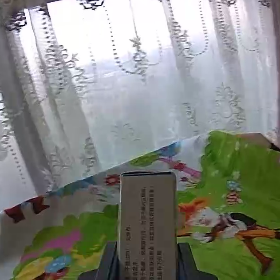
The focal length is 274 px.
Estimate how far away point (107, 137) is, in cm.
71.0
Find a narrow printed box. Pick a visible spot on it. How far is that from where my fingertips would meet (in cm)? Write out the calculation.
Where the fingertips would meet: at (145, 249), depth ≈ 13.1 cm
Narrow printed box: at (147, 255), depth ≈ 10.5 cm
Ahead = object depth - fingertip depth = 10.5 - 13.1 = -2.6 cm
Right of the fingertips ≈ 0.1 cm
Down from the fingertips ≈ -0.4 cm
Straight-line distance = √(ahead² + right² + down²) = √((-2.6)² + 0.1² + (-0.4)²) = 2.6 cm
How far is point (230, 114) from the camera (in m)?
0.930
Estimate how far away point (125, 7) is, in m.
0.622
